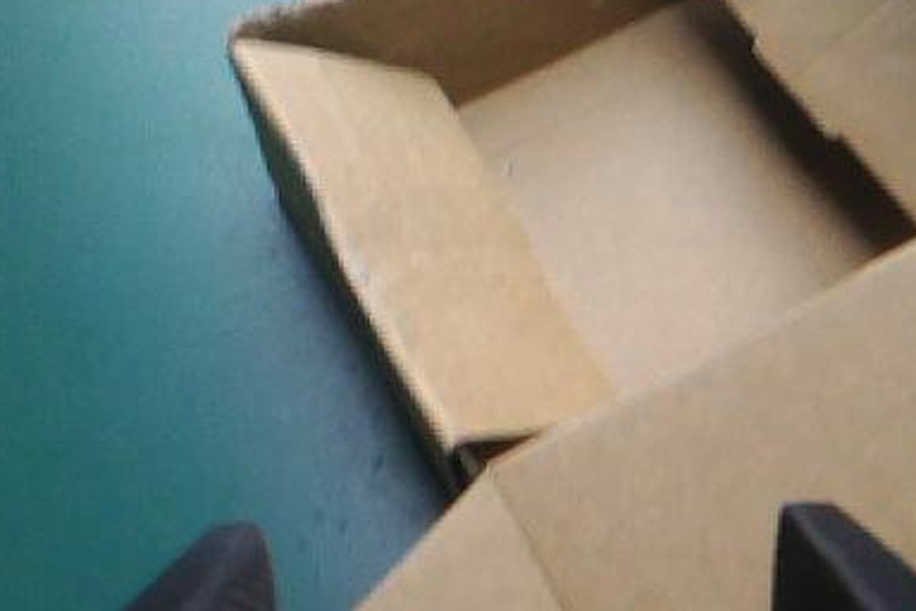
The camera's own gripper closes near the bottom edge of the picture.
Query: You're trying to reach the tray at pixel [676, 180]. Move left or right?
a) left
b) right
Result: b
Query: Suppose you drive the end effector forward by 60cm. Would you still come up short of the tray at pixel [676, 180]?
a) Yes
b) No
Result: b
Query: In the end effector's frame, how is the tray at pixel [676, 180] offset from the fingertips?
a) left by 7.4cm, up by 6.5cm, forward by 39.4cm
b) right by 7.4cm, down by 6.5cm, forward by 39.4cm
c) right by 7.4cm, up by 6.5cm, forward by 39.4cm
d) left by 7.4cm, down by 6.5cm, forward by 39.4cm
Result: b
